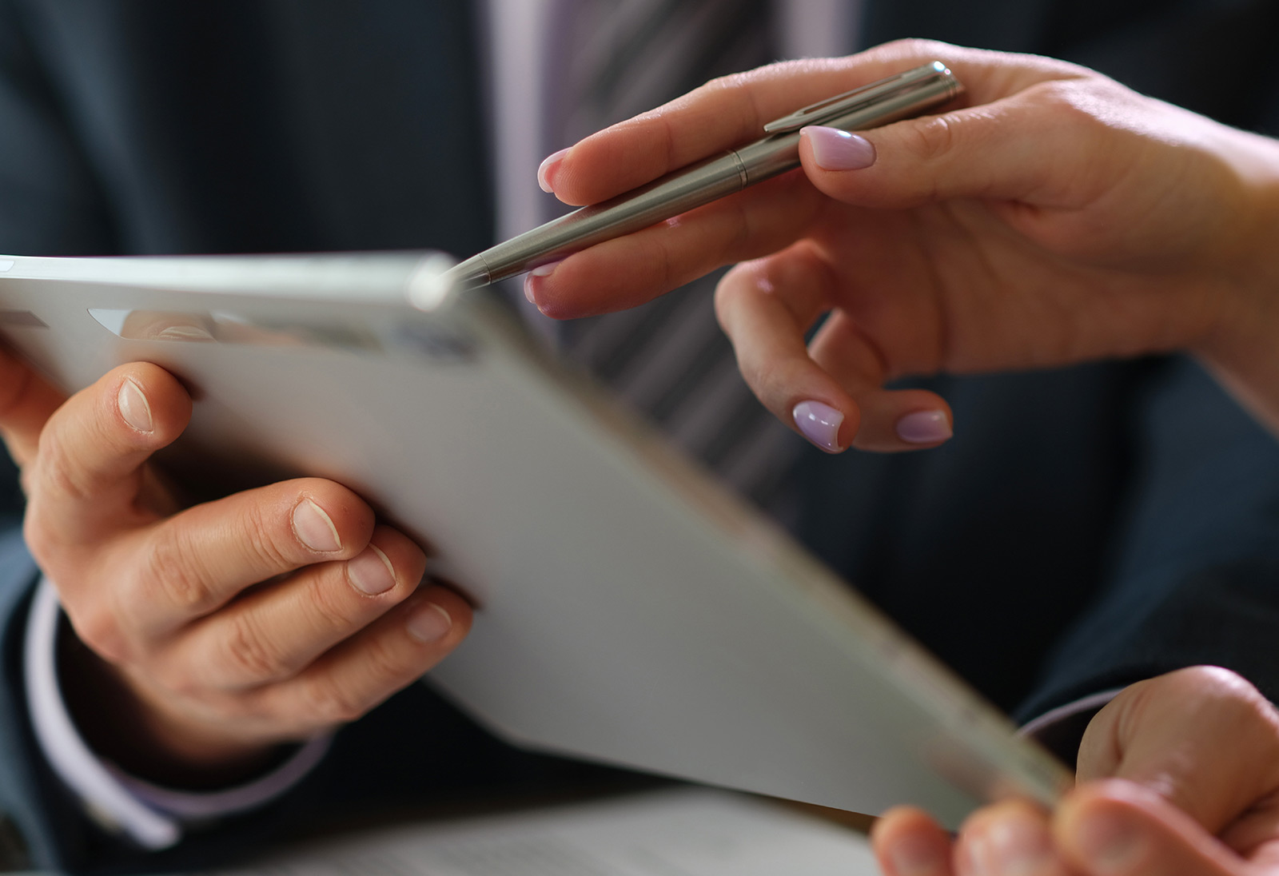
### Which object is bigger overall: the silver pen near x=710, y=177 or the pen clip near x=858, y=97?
The silver pen.

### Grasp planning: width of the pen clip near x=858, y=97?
0.4 cm.

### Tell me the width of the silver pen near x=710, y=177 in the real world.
0.9 cm.

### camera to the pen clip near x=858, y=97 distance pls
23.3 cm.

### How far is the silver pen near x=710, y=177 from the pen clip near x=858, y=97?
4.2 cm.

